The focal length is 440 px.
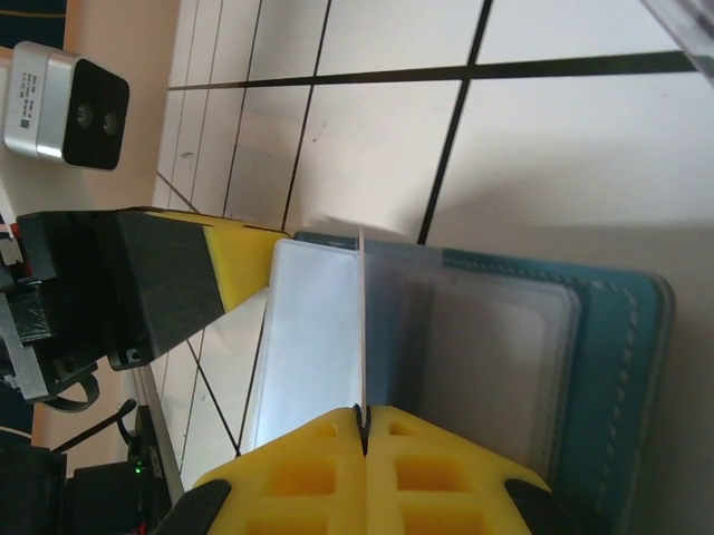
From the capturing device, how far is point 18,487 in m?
0.34

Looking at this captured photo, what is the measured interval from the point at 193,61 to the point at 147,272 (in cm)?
32.5

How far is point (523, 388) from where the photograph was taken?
75 millimetres

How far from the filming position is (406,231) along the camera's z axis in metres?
0.14

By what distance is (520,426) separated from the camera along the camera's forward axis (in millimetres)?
74

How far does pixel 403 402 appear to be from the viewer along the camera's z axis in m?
0.10

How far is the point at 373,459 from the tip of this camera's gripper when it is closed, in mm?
25

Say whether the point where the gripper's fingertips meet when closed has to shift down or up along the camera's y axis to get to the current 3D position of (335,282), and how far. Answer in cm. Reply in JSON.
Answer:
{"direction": "up", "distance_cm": 3.2}

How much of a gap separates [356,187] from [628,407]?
121 mm

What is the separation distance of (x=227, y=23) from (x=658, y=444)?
36.7 centimetres

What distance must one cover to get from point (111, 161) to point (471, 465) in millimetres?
200

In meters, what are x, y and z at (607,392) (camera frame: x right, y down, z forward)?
(0.037, 0.018, 0.064)

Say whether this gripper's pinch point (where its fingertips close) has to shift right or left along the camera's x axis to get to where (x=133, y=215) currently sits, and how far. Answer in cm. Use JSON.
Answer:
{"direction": "left", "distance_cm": 8.8}

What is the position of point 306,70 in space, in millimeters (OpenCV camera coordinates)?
(-24, -96, 209)

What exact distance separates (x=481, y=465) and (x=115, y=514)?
0.41 meters

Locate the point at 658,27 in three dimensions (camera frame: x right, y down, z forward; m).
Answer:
(0.057, -0.046, 0.082)

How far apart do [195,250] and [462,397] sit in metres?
0.12

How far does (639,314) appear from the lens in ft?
0.20

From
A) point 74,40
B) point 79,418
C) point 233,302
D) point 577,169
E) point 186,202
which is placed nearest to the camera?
point 577,169

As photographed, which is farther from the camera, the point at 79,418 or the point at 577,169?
the point at 79,418

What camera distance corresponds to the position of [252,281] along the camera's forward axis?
0.18 metres

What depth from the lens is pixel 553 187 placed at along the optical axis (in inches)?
3.84

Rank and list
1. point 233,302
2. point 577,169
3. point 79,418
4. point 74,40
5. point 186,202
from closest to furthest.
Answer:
point 577,169, point 233,302, point 186,202, point 74,40, point 79,418

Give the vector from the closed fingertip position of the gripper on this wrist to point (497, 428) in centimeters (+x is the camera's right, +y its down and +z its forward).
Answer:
(2.3, -0.7, -1.5)

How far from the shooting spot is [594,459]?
0.07 metres

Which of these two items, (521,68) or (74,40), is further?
(74,40)

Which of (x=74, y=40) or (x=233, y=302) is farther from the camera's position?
(x=74, y=40)
